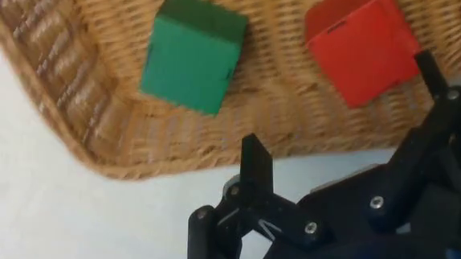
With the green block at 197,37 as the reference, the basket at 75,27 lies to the left in the picture.
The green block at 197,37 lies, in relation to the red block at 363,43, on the left side of it in the image.
